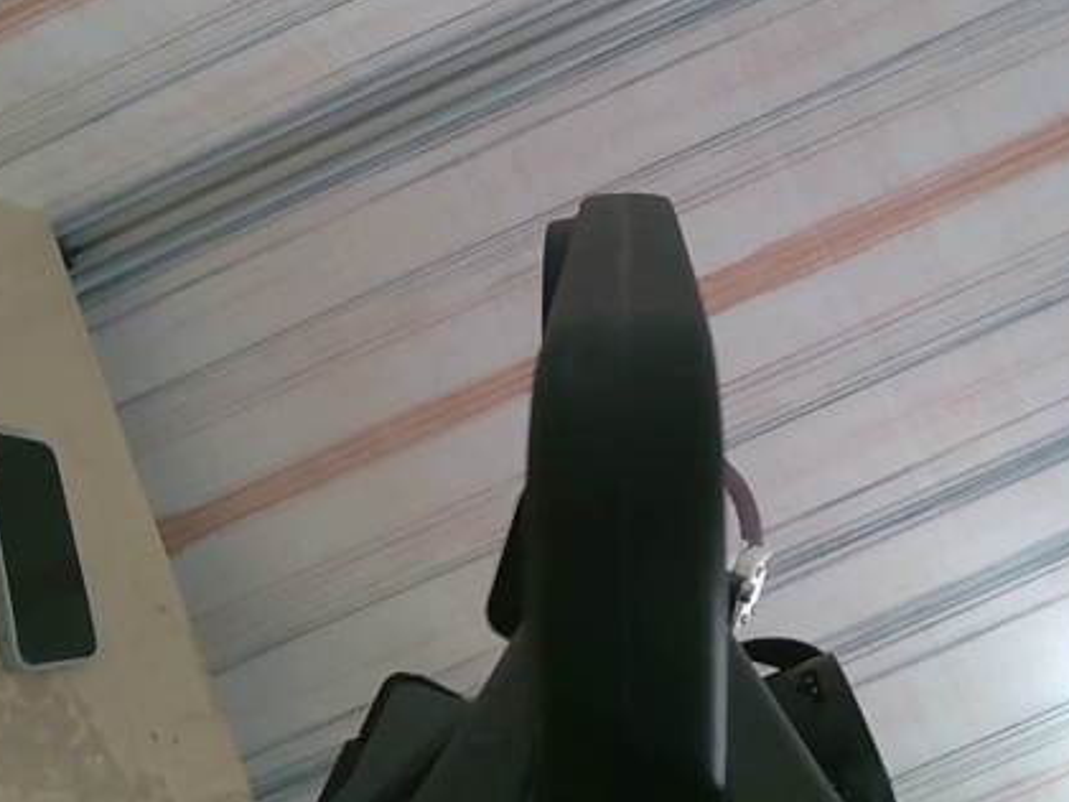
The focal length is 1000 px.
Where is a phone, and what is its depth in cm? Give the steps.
Location: (21, 507)
Edge pixels: (8, 430), (53, 668)
Size in pixels = √((53 - 8)² + (668 - 430)²) = 242 px
True size ≈ 15.3 cm
Depth = focal length · true size / size in pixels = 1000 · 15.3 / 242 = 63.2 cm
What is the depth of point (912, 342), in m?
0.809
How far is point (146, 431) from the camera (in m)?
0.847
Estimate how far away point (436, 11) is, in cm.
75.6
